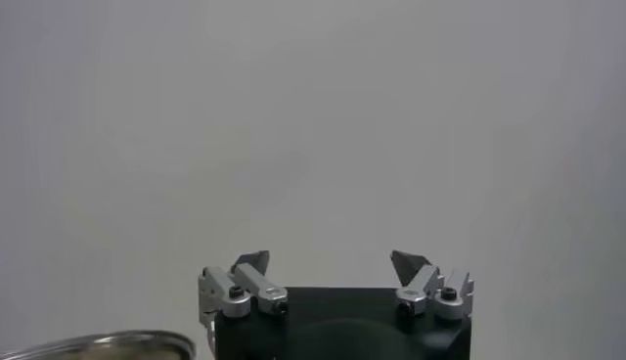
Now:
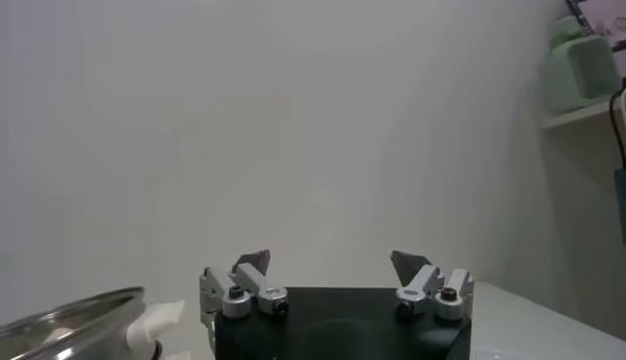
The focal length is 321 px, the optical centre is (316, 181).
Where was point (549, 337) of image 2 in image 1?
out of view
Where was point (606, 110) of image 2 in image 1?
out of view
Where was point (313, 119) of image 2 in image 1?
[421, 173]
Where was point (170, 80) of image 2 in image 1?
[274, 109]
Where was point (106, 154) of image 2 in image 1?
[201, 174]
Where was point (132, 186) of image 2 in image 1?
[218, 211]
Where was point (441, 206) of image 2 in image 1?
[581, 317]
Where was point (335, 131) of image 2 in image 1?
[445, 191]
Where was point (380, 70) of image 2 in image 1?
[518, 125]
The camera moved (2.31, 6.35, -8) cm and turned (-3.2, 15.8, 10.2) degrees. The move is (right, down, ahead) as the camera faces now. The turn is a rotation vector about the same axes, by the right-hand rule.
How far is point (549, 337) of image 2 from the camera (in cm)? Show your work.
In image 1: out of view, so can't triangulate
Estimated depth ≈ 42.4 cm
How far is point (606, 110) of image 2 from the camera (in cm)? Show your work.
In image 1: out of view, so can't triangulate
Estimated depth ≈ 57.3 cm
